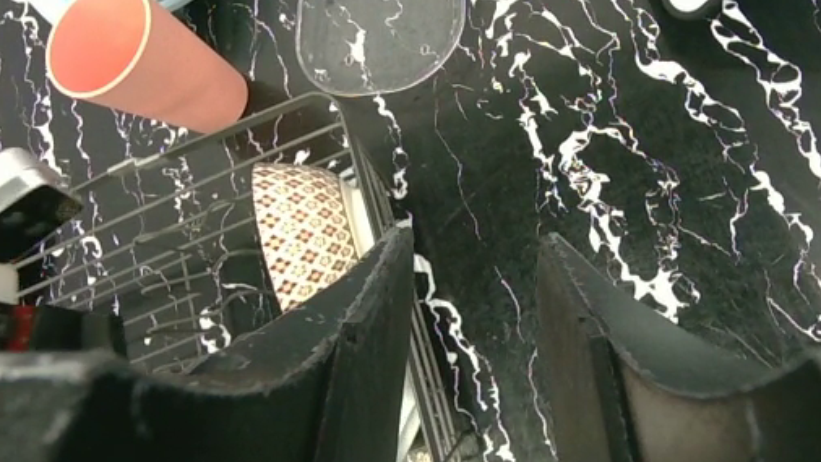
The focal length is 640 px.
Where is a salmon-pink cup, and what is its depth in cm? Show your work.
Position in the image: (101, 41)
Endpoints: (136, 113), (164, 8)
Apparent span = sqrt((164 - 136)^2 + (113 - 8)^2) = 109 px
Real span: about 7.8 cm
Depth = focal length * real span / apparent span = 640 * 7.8 / 109 = 45.8 cm
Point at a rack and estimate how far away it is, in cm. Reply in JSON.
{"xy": [166, 255], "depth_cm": 51.9}
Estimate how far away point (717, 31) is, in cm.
43.8
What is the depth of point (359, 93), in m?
0.506
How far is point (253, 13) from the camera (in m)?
0.560
